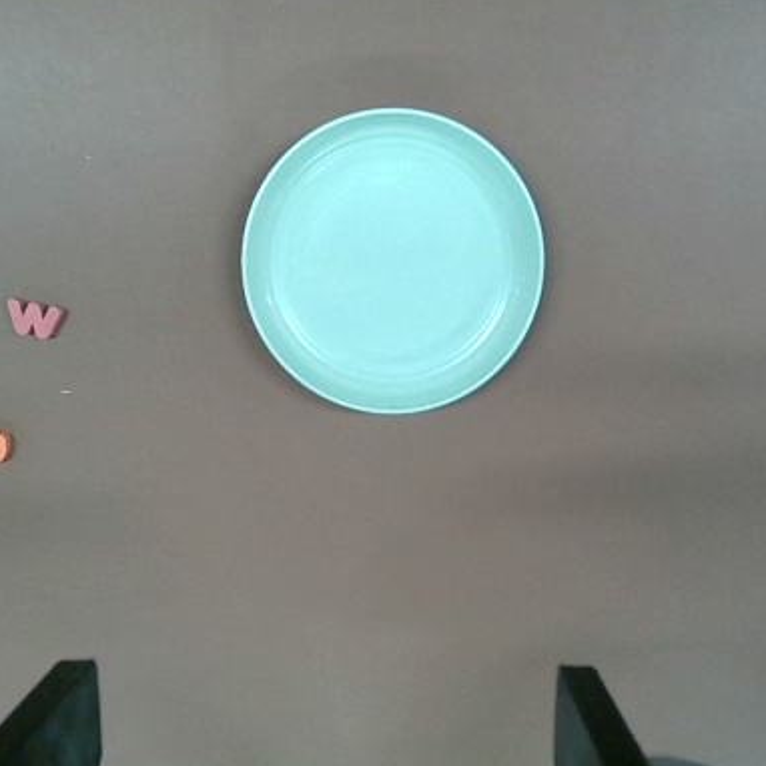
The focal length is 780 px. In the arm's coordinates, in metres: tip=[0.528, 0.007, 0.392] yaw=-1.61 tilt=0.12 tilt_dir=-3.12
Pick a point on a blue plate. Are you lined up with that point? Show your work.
Blue plate: at (392, 237)
Going straight down, the gripper lands at: (359, 355)
Offset right in the picture ≈ 0.024 m
Offset up in the picture ≈ 0.080 m
Picture right, in the arm's axes = (cos(yaw), sin(yaw)) = (cos(-1.61), sin(-1.61)) = (-0.039, -0.999)
Picture up, in the arm's axes = (-sin(yaw), cos(yaw)) = (0.999, -0.039)
Move = offset right · picture right + offset up · picture up = 0.024 · (-0.039, -0.999) + 0.080 · (0.999, -0.039) = (0.079, -0.027) m
Goal = tip + move = (0.528, 0.007) + (0.079, -0.027) = (0.607, -0.020) m
Distance to move = √(0.079² + (-0.027)²) = 0.083 m
Lined up (within 0.02 m)? 0.083 ≥ 0.02, so no
